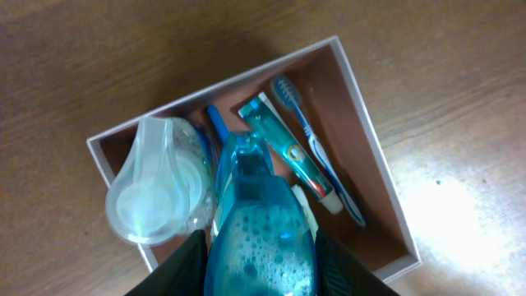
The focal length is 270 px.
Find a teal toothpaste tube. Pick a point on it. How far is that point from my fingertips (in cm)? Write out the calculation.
Where the fingertips would meet: pixel (261, 242), depth ≈ 9.5 cm
Teal toothpaste tube: pixel (258, 113), depth ≈ 28.3 cm
Forward = object depth - fingertip depth = 28.3 - 9.5 = 18.8 cm
Right of the fingertips ≈ -0.5 cm
Down from the fingertips ≈ -7.0 cm
Straight-line distance = √(forward² + right² + down²) = √(18.8² + (-0.5)² + (-7.0)²) = 20.1 cm
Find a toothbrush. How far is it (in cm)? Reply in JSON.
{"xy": [288, 94], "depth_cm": 27.5}
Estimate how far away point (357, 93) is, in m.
0.207
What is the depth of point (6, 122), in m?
0.267
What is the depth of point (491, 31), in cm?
31.3
